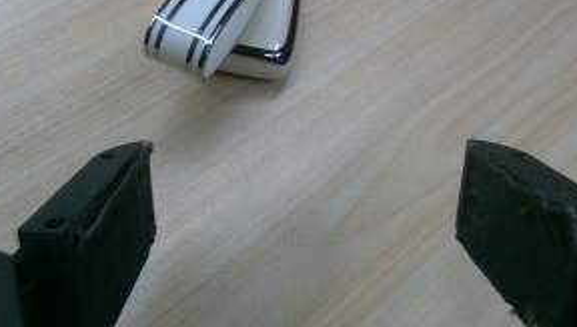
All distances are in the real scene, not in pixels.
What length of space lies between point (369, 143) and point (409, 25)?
61 mm

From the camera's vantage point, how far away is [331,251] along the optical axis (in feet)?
0.420

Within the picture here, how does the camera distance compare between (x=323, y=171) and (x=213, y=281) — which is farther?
(x=323, y=171)

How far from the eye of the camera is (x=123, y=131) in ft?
0.443

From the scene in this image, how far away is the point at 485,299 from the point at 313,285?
1.97 inches

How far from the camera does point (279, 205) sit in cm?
13.2

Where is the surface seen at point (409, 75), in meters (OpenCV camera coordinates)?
(0.045, -0.033, 0.163)

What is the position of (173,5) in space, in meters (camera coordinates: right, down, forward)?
(-0.031, -0.042, 0.112)

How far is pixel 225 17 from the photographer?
0.374 feet

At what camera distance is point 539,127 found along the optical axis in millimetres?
161

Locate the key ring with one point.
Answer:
(235, 1)

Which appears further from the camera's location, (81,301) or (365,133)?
(365,133)

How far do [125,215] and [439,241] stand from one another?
0.312 feet

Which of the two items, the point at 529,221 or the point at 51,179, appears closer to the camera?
the point at 529,221

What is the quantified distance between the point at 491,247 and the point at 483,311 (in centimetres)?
5.2

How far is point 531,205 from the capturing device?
0.074 metres

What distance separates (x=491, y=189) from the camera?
0.275 ft

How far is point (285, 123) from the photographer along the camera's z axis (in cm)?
14.5
